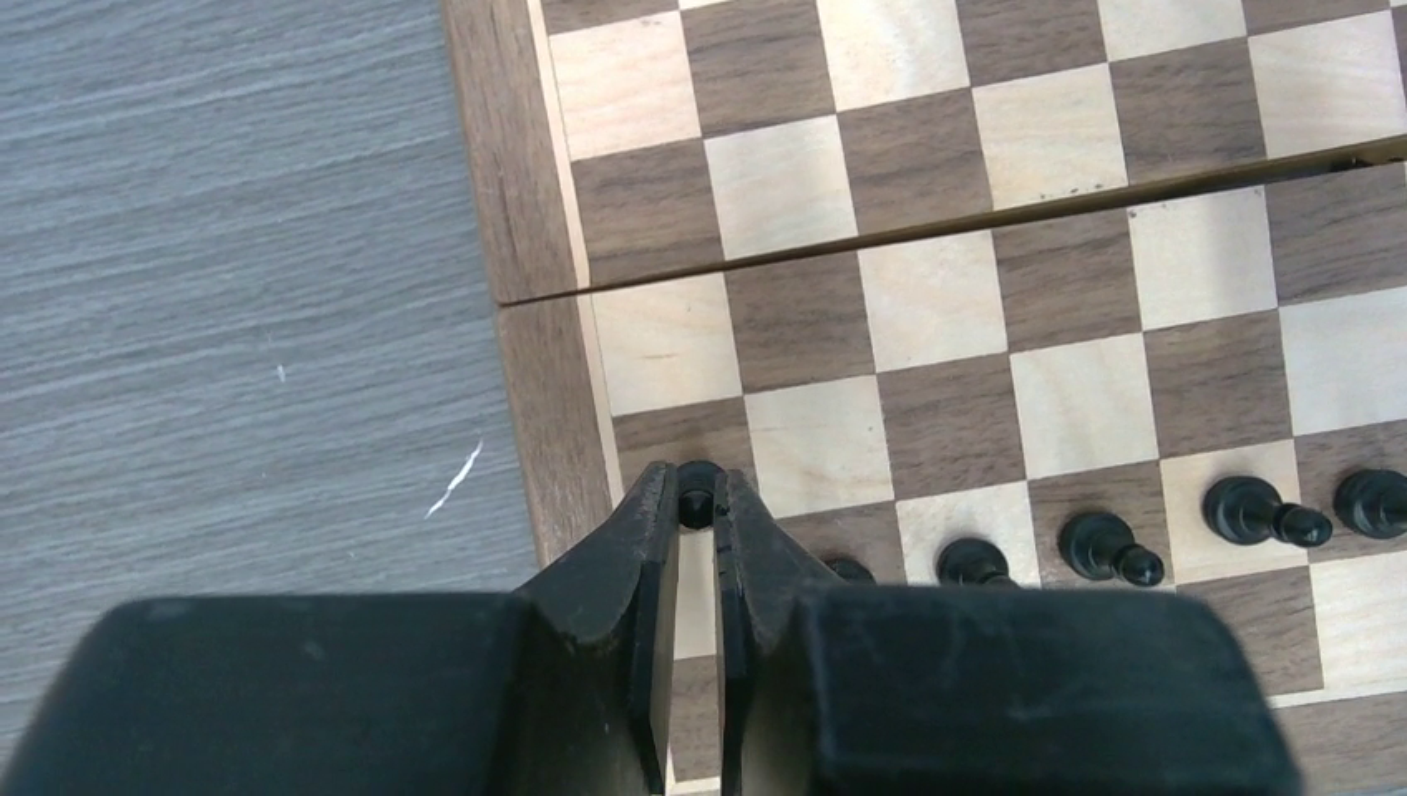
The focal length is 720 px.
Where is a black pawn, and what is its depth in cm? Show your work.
Pixel: (1248, 514)
Opposite edges: (1266, 537), (1269, 484)
Apparent span = √((1269 - 1266)² + (537 - 484)²) = 53 px
Real span ≈ 1.2 cm
Distance from the camera = focal length · real span / apparent span = 720 · 1.2 / 53 = 16.3 cm
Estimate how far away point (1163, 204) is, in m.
0.16
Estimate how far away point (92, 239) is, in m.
0.19
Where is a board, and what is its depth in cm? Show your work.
Pixel: (735, 131)
Opposite edges: (472, 151), (1353, 151)
Apparent span = 1353 - 472 = 881 px
Real span ≈ 19.9 cm
Distance from the camera = focal length · real span / apparent span = 720 · 19.9 / 881 = 16.3 cm
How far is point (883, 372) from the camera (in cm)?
16.3
